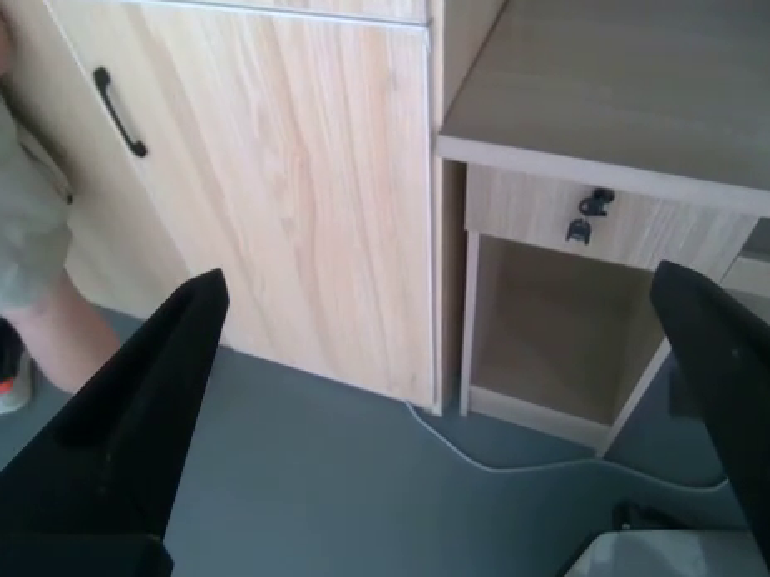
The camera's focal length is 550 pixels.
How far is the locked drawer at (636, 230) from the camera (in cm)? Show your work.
True size ≈ 28.2 cm
Endpoints: (468, 198), (737, 250)
Size in the image = √((737 − 468)² + (250 − 198)²) = 274 px
Distance from the camera = focal length × true size ÷ size in the image = 550 × 28.2 ÷ 274 = 56.6 cm
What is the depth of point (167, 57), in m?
0.597
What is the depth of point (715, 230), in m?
0.546
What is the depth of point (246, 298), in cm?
94.4
